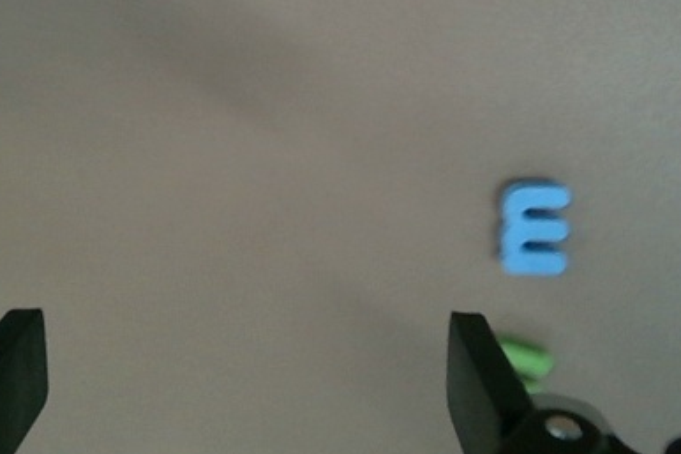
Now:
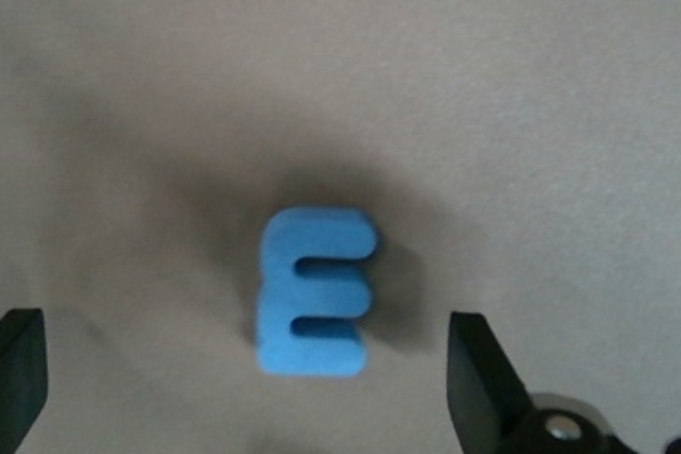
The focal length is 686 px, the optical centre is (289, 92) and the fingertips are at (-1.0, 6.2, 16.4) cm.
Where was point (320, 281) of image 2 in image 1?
[538, 222]
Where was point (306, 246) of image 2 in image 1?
[529, 202]
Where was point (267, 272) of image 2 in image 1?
[506, 217]
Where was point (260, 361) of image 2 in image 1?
[504, 267]
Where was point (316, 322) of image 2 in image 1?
[536, 244]
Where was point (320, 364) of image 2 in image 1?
[539, 268]
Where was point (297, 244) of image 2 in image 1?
[524, 201]
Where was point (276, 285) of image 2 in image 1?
[512, 224]
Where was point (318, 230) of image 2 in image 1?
[535, 193]
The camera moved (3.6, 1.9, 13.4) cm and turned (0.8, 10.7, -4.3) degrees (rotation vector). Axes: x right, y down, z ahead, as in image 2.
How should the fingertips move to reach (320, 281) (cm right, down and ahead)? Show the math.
Same point in image 1: (538, 222)
Lens distortion: small
Corrected for the turn = (538, 222) rotated by (-0.8, -10.7, 4.3) degrees = (391, 239)
Disparity in x = 391 − 320 = 71 px
Pixels from centre = 391 − 289 = 102 px
Depth = (focal length × move right − pixels from centre × move ahead) ÷ disparity = (686 × 3.6 − 102 × 13.4) ÷ 71 = (2469.6 − 1366.8) ÷ 71 = 1102.8 ÷ 71 = 15.5 cm
Right of the camera = (x − centre x) × depth ÷ focal length = (320 − 289) × 15.5 ÷ 686 = 0.7 cm
Down from the camera = (y − centre y) × depth ÷ focal length = (281 − 92) × 15.5 ÷ 686 = 4.3 cm
From the fingertips = (right, down, depth) − fingertips = (0.7, 4.3, 15.5) − (-1.0, 6.2, 16.4) = (1.7, -1.9, -0.9) cm
Between the fingers? no
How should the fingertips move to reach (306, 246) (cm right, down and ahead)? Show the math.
Same point in image 1: (529, 202)
Lens distortion: small
Corrected for the turn = (529, 202) rotated by (-0.8, -10.7, 4.3) degrees = (384, 219)
Disparity in x = 384 − 306 = 78 px
Pixels from centre = 384 − 289 = 95 px
Depth = (focal length × move right − pixels from centre × move ahead) ÷ disparity = (686 × 3.6 − 95 × 13.4) ÷ 78 = (2469.6 − 1273) ÷ 78 = 1196.6 ÷ 78 = 15.3 cm
Right of the camera = (x − centre x) × depth ÷ focal length = (306 − 289) × 15.3 ÷ 686 = 0.4 cm
Down from the camera = (y − centre y) × depth ÷ focal length = (246 − 92) × 15.3 ÷ 686 = 3.4 cm
From the fingertips = (right, down, depth) − fingertips = (0.4, 3.4, 15.3) − (-1.0, 6.2, 16.4) = (1.4, -2.8, -1.1) cm
Between the fingers? no
